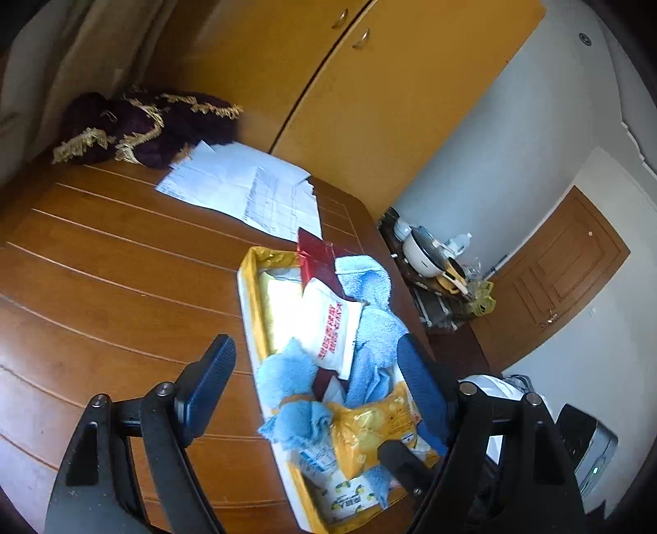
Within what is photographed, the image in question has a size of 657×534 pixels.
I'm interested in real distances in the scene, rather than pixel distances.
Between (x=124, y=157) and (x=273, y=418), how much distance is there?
43.6 centimetres

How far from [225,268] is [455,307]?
1760mm

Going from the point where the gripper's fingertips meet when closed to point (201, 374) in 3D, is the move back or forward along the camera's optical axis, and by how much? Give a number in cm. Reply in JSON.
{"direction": "back", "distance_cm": 5.1}

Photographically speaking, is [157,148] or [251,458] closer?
[251,458]

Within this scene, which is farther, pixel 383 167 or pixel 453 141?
pixel 453 141

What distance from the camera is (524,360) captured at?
5.900 feet

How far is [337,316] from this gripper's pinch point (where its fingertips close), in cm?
9.8

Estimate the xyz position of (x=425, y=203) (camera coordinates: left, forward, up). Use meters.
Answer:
(-0.715, 1.506, 0.428)

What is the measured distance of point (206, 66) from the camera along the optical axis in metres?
0.40

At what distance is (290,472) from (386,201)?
789 mm

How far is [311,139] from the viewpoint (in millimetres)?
592

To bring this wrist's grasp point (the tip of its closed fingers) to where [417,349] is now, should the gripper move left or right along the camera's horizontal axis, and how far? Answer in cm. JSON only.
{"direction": "right", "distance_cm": 4.2}

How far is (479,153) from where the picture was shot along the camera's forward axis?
1240mm

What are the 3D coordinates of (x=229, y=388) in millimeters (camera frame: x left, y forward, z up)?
(78, 202, -108)

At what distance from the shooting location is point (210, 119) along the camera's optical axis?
0.43m

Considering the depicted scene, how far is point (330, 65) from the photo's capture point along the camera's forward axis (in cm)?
44.9

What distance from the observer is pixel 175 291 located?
23.6 centimetres

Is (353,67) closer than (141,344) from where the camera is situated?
No

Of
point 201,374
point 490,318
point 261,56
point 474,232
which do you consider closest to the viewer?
point 201,374

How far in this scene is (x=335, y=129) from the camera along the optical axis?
580 mm

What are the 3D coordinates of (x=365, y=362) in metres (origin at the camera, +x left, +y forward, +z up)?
(-0.044, 0.210, -0.082)

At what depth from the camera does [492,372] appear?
2095mm

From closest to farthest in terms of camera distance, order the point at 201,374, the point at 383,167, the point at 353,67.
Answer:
1. the point at 201,374
2. the point at 353,67
3. the point at 383,167

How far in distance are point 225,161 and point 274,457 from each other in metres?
0.51

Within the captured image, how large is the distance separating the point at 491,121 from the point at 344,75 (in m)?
1.25

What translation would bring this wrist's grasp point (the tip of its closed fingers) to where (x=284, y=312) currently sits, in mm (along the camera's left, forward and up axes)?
(29, 103, -5)

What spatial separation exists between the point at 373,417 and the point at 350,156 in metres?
0.65
